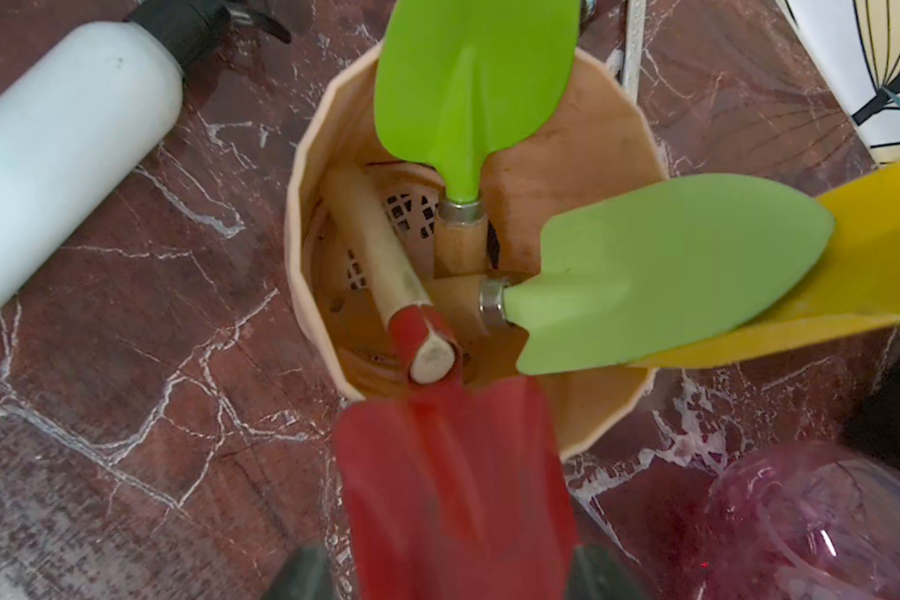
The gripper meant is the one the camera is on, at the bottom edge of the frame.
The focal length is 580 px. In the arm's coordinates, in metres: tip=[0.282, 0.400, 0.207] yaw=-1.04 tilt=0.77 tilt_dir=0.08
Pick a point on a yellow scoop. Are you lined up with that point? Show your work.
Yellow scoop: pixel (883, 254)
Where the gripper would land, going straight down: (360, 502)
Offset right in the picture ≈ 0.107 m
Offset up in the picture ≈ 0.058 m
Picture right, in the arm's axes = (cos(yaw), sin(yaw)) = (cos(-1.04), sin(-1.04)) = (0.506, -0.862)
Picture up, in the arm's axes = (-sin(yaw), cos(yaw)) = (0.862, 0.506)
Move = offset right × picture right + offset up × picture up = 0.107 × (0.506, -0.862) + 0.058 × (0.862, 0.506) = (0.104, -0.063) m
Goal = tip + move = (0.282, 0.400) + (0.104, -0.063) = (0.386, 0.337) m
Length of the move = √(0.104² + (-0.063)²) = 0.122 m
Lined up (within 0.02 m)? 0.122 ≥ 0.02, so no
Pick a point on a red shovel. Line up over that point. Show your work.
Red shovel: pixel (459, 539)
Where the gripper would land, going straight down: (360, 502)
Offset right in the picture ≈ 0.025 m
Offset up in the picture ≈ -0.009 m
Picture right, in the arm's axes = (cos(yaw), sin(yaw)) = (cos(-1.04), sin(-1.04)) = (0.506, -0.862)
Picture up, in the arm's axes = (-sin(yaw), cos(yaw)) = (0.862, 0.506)
Move = offset right × picture right + offset up × picture up = 0.025 × (0.506, -0.862) + (-0.009) × (0.862, 0.506) = (0.005, -0.026) m
Goal = tip + move = (0.282, 0.400) + (0.005, -0.026) = (0.287, 0.374) m
Length of the move = √(0.005² + (-0.026)²) = 0.026 m
Lined up before moving (within 0.02 m)? 0.026 ≥ 0.02, so no
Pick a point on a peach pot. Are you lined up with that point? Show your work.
Peach pot: pixel (604, 395)
Where the gripper would land, going straight down: (360, 502)
Offset right in the picture ≈ 0.084 m
Offset up in the picture ≈ 0.025 m
Picture right, in the arm's axes = (cos(yaw), sin(yaw)) = (cos(-1.04), sin(-1.04)) = (0.506, -0.862)
Picture up, in the arm's axes = (-sin(yaw), cos(yaw)) = (0.862, 0.506)
Move = offset right × picture right + offset up × picture up = 0.084 × (0.506, -0.862) + 0.025 × (0.862, 0.506) = (0.064, -0.060) m
Goal = tip + move = (0.282, 0.400) + (0.064, -0.060) = (0.346, 0.340) m
Length of the move = √(0.064² + (-0.060)²) = 0.088 m
Lined up (within 0.02 m)? 0.088 ≥ 0.02, so no
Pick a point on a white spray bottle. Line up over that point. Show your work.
White spray bottle: pixel (19, 164)
Where the gripper would land, going straight down: (360, 502)
Offset right in the picture ≈ -0.107 m
Offset up in the picture ≈ 0.096 m
Picture right, in the arm's axes = (cos(yaw), sin(yaw)) = (cos(-1.04), sin(-1.04)) = (0.506, -0.862)
Picture up, in the arm's axes = (-sin(yaw), cos(yaw)) = (0.862, 0.506)
Move = offset right × picture right + offset up × picture up = -0.107 × (0.506, -0.862) + 0.096 × (0.862, 0.506) = (0.029, 0.141) m
Goal = tip + move = (0.282, 0.400) + (0.029, 0.141) = (0.311, 0.541) m
Length of the move = √(0.029² + 0.141²) = 0.144 m
Lined up before moving (within 0.02 m)? 0.144 ≥ 0.02, so no
